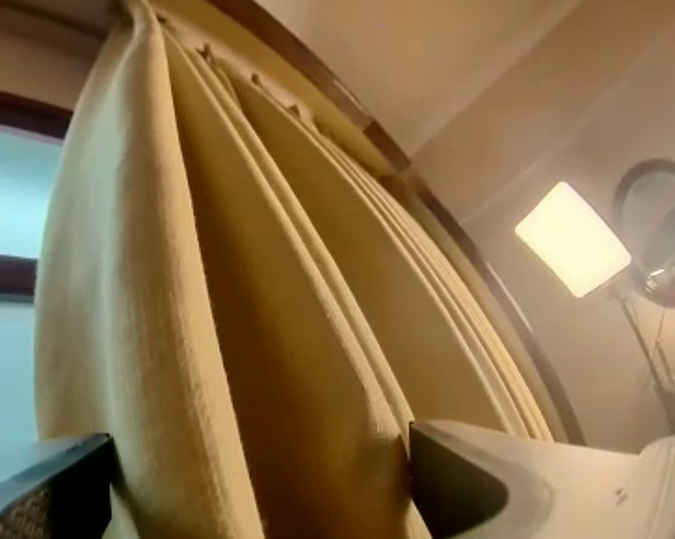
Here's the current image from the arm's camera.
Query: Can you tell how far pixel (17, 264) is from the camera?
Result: 0.143 m
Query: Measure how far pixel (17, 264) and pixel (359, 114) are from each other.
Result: 0.997 m
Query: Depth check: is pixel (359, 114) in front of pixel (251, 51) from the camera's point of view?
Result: No
